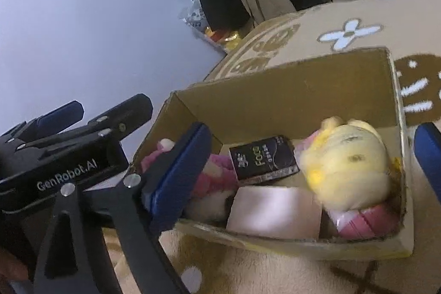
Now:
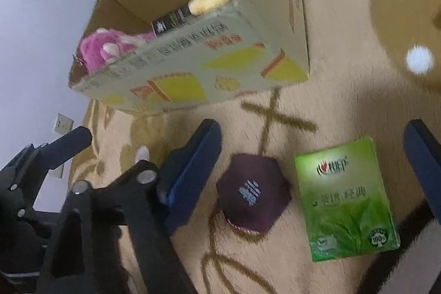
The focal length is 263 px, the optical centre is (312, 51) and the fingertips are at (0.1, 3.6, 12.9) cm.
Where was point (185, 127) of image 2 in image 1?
[256, 269]
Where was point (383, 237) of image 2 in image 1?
out of view
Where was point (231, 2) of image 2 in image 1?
[394, 234]
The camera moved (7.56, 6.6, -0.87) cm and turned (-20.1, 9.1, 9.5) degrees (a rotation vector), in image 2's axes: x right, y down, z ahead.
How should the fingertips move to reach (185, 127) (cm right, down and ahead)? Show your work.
Same point in image 1: (256, 269)
Lens distortion: too large to triangulate
Estimated depth ≈ 24.2 cm
Right of the camera ≈ -13.2 cm
Down from the camera ≈ 7.9 cm
From the fingertips = (right, down, depth) - fingertips = (-13.2, 7.9, 24.2) - (0.1, 3.6, 12.9) = (-13.3, 4.3, 11.3) cm
Between the fingers? no
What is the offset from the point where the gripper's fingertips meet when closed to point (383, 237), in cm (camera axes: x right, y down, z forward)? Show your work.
Same point in image 1: out of view, so can't triangulate
Estimated depth ≈ 11.9 cm
Right of the camera ≈ 4.1 cm
Down from the camera ≈ 10.7 cm
From the fingertips = (right, down, depth) - fingertips = (4.1, 10.7, 11.9) - (0.1, 3.6, 12.9) = (4.0, 7.1, -1.0) cm
Between the fingers? no
